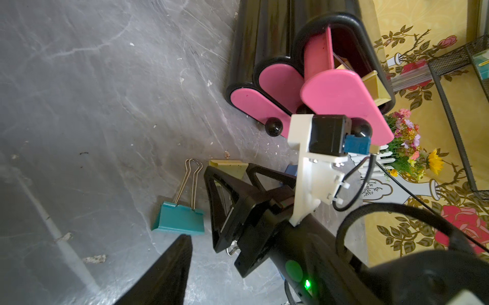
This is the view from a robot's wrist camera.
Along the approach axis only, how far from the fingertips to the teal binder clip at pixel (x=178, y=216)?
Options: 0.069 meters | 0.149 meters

0.069 meters

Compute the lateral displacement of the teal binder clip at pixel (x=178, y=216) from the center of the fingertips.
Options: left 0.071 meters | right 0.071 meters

left 0.071 meters

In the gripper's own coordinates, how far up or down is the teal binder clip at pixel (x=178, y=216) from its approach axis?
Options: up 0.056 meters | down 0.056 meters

down 0.056 meters

